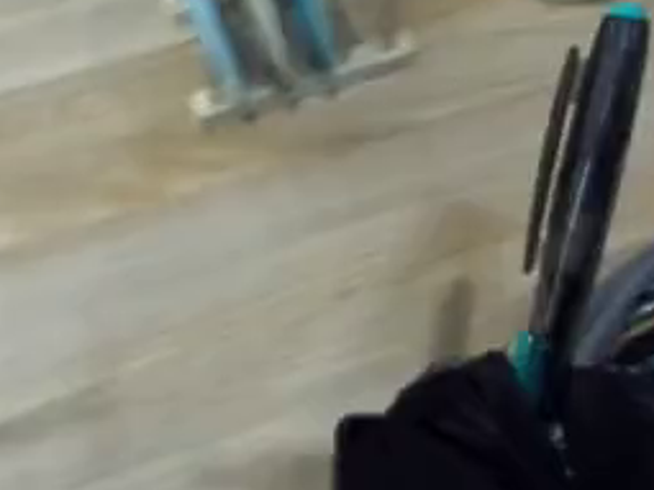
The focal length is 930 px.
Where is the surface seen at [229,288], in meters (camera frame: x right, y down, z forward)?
(-0.053, 0.024, 0.507)

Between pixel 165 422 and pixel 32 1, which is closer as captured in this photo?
pixel 165 422

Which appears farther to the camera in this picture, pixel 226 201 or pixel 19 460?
pixel 226 201

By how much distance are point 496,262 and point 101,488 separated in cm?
24.1

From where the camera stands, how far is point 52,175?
1.736 ft

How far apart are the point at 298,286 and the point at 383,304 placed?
4.7 cm

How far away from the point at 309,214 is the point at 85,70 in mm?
158

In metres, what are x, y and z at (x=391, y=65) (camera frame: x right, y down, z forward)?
(0.036, -0.101, 0.539)

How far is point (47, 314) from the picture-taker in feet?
1.652

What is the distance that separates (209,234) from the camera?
517 millimetres

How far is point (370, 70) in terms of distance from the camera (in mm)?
538

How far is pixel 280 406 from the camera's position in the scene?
1.595 ft

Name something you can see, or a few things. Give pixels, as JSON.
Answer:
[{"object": "pen", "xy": [580, 185]}]

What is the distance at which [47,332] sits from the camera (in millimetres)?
500

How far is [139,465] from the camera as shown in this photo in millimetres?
477

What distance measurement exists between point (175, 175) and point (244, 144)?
0.043 meters

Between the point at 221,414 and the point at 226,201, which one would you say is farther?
the point at 226,201

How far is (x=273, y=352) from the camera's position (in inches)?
19.50
